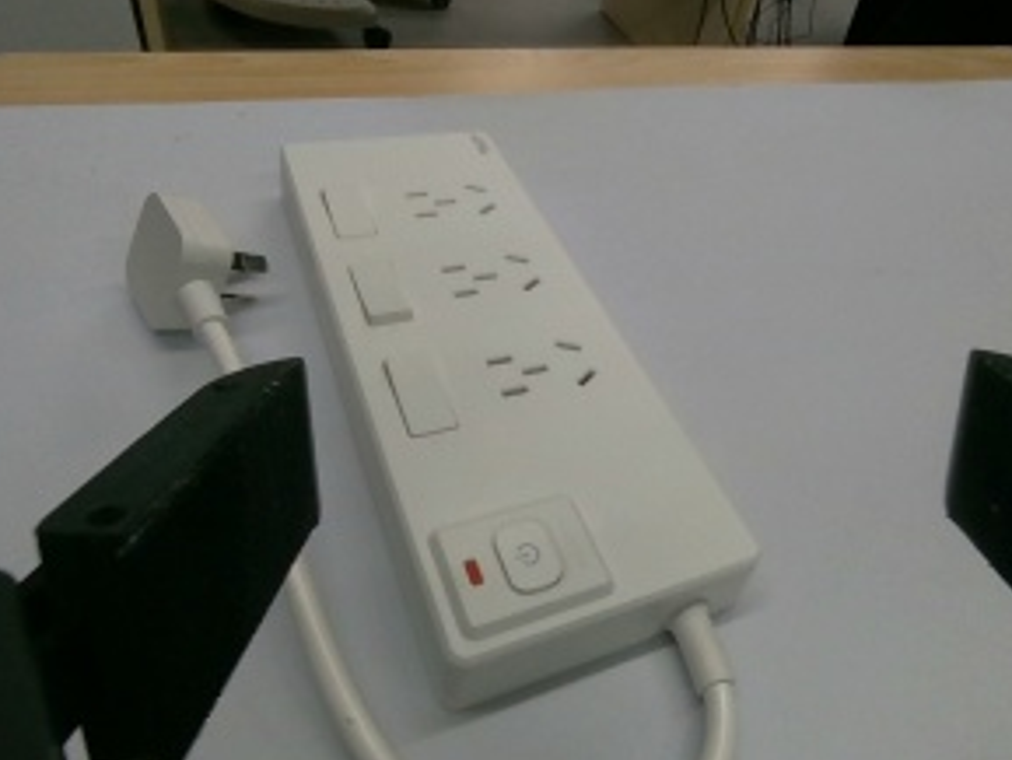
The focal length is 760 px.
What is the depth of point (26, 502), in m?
0.199
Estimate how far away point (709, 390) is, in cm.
27.3
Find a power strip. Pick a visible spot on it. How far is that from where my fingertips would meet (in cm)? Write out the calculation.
Where the fingertips would meet: at (618, 397), depth ≈ 11.4 cm
Power strip: at (555, 506), depth ≈ 19.5 cm
Forward = object depth - fingertip depth = 19.5 - 11.4 = 8.1 cm
Right of the fingertips ≈ -0.9 cm
Down from the fingertips ≈ 3.3 cm
Total distance = sqrt(forward^2 + right^2 + down^2) = sqrt(8.1^2 + (-0.9)^2 + 3.3^2) = 8.8 cm
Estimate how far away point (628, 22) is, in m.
2.044
